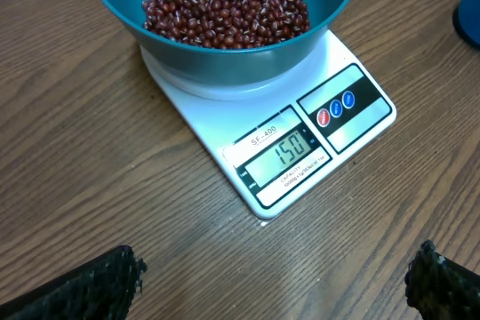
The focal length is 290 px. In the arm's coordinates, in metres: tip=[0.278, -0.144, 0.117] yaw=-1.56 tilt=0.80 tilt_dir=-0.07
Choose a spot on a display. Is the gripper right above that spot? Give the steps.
Display: pixel (291, 148)
Going straight down, the gripper lands at: (262, 262)
Offset right in the image ≈ 0.019 m
Offset up in the image ≈ 0.085 m
Image right, in the arm's axes = (cos(yaw), sin(yaw)) = (cos(-1.56), sin(-1.56)) = (0.011, -1.000)
Image up, in the arm's axes = (-sin(yaw), cos(yaw)) = (1.000, 0.011)
Move = offset right * image right + offset up * image up = 0.019 * (0.011, -1.000) + 0.085 * (1.000, 0.011) = (0.085, -0.018) m
New position = tip + move = (0.278, -0.144) + (0.085, -0.018) = (0.363, -0.162) m
Distance to move = sqrt(0.085^2 + (-0.018)^2) = 0.087 m
Lined up (within 0.02 m)? 0.087 >= 0.02, so no
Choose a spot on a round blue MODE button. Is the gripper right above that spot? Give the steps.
Round blue MODE button: pixel (348, 94)
Going straight down, the gripper lands at: (262, 262)
Offset right in the image ≈ 0.066 m
Offset up in the image ≈ 0.135 m
Image right, in the arm's axes = (cos(yaw), sin(yaw)) = (cos(-1.56), sin(-1.56)) = (0.011, -1.000)
Image up, in the arm's axes = (-sin(yaw), cos(yaw)) = (1.000, 0.011)
Move = offset right * image right + offset up * image up = 0.066 * (0.011, -1.000) + 0.135 * (1.000, 0.011) = (0.136, -0.065) m
New position = tip + move = (0.278, -0.144) + (0.136, -0.065) = (0.414, -0.209) m
Distance to move = sqrt(0.136^2 + (-0.065)^2) = 0.151 m
Lined up (within 0.02 m)? 0.151 >= 0.02, so no
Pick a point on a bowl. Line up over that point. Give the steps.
Bowl: pixel (216, 67)
Going straight down, the gripper lands at: (262, 262)
Offset right in the image ≈ -0.034 m
Offset up in the image ≈ 0.107 m
Image right, in the arm's axes = (cos(yaw), sin(yaw)) = (cos(-1.56), sin(-1.56)) = (0.011, -1.000)
Image up, in the arm's axes = (-sin(yaw), cos(yaw)) = (1.000, 0.011)
Move = offset right * image right + offset up * image up = -0.034 * (0.011, -1.000) + 0.107 * (1.000, 0.011) = (0.107, 0.035) m
New position = tip + move = (0.278, -0.144) + (0.107, 0.035) = (0.385, -0.109) m
Distance to move = sqrt(0.107^2 + 0.035^2) = 0.113 m
Lined up to begin with (within 0.02 m)? 0.113 >= 0.02, so no
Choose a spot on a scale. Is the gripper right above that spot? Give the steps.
Scale: pixel (281, 127)
Going straight down, the gripper lands at: (262, 262)
Offset right in the image ≈ 0.010 m
Offset up in the image ≈ 0.101 m
Image right, in the arm's axes = (cos(yaw), sin(yaw)) = (cos(-1.56), sin(-1.56)) = (0.011, -1.000)
Image up, in the arm's axes = (-sin(yaw), cos(yaw)) = (1.000, 0.011)
Move = offset right * image right + offset up * image up = 0.010 * (0.011, -1.000) + 0.101 * (1.000, 0.011) = (0.101, -0.009) m
New position = tip + move = (0.278, -0.144) + (0.101, -0.009) = (0.379, -0.153) m
Distance to move = sqrt(0.101^2 + (-0.009)^2) = 0.101 m
Lined up (within 0.02 m)? 0.101 >= 0.02, so no
